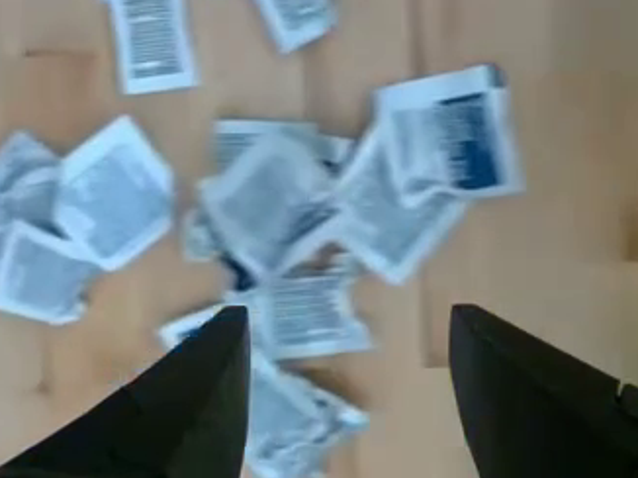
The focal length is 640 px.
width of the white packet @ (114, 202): 53 mm
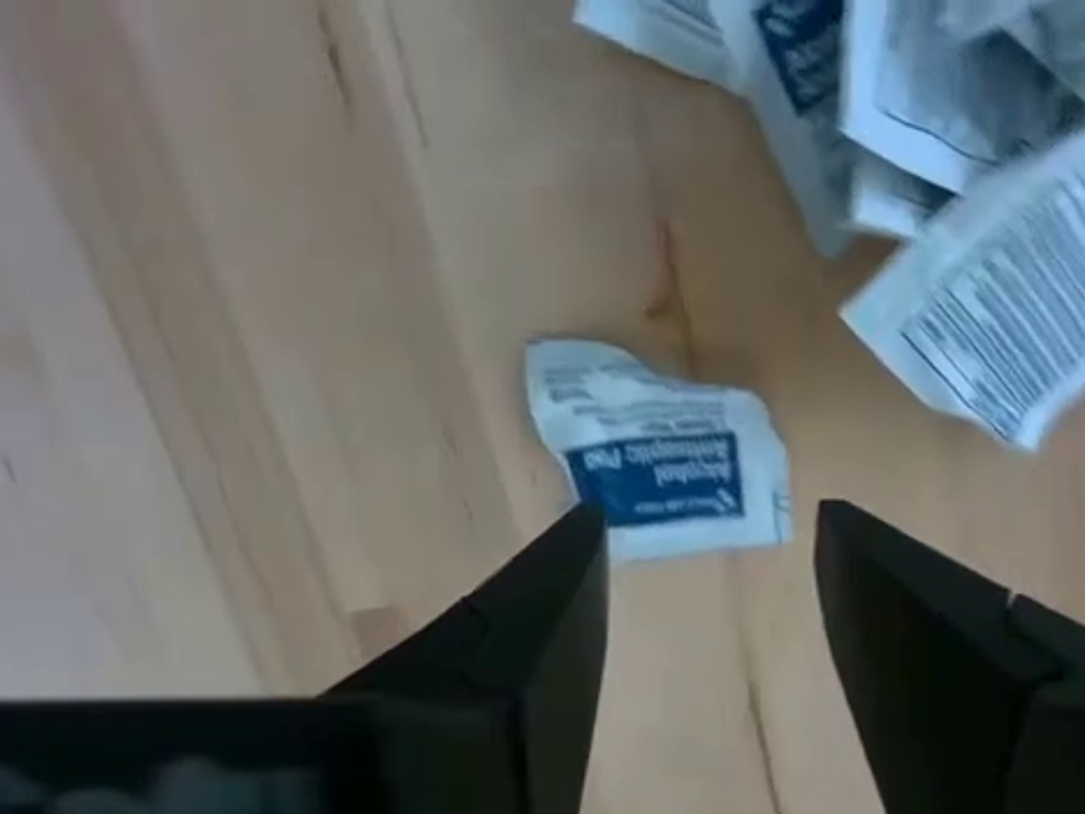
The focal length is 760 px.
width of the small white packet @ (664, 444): 45 mm
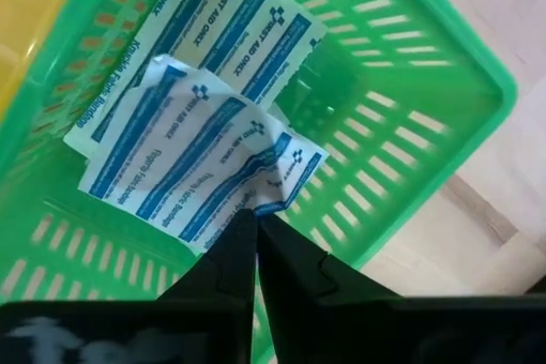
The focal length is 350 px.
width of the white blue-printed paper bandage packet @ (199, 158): 61 mm
